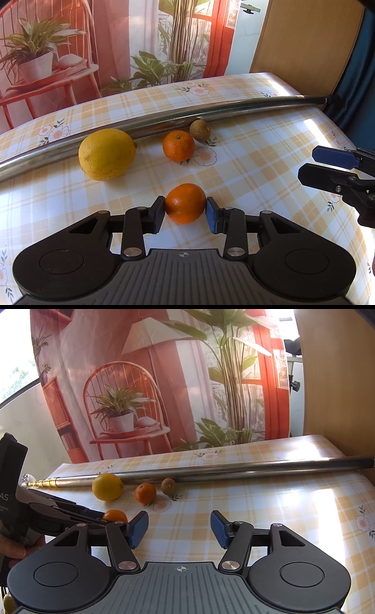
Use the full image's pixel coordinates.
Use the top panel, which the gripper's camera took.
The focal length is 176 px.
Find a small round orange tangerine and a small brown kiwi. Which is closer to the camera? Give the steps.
Small round orange tangerine: pixel (185, 203), depth ≈ 13.1 cm
Small brown kiwi: pixel (200, 130), depth ≈ 22.0 cm
Depths: 13.1 < 22.0
Closer: small round orange tangerine
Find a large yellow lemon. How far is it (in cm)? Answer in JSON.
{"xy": [107, 157], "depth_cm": 15.8}
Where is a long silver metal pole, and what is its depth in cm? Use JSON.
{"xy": [164, 121], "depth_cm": 22.2}
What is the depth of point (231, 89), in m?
0.349
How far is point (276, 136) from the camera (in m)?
0.262
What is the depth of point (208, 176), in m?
0.204
